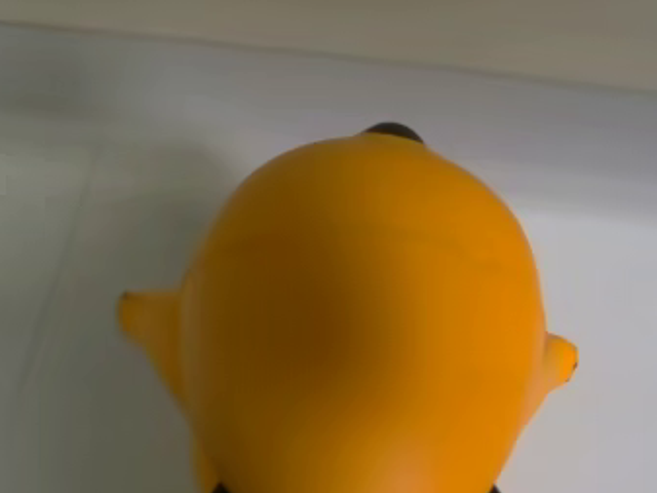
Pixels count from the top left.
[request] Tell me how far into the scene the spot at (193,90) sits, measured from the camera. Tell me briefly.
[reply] Roughly 239 mm from the viewpoint.
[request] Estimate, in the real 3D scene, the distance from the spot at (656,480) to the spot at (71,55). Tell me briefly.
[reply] Straight line: 248 mm.
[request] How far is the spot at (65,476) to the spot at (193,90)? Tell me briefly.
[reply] I get 142 mm.
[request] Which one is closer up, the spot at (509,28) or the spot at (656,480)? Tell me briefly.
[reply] The spot at (656,480) is nearer.
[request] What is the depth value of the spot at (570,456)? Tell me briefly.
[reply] Approximately 181 mm.
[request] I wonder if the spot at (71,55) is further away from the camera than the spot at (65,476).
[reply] Yes
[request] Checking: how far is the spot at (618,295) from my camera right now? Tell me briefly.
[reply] I'd estimate 207 mm.
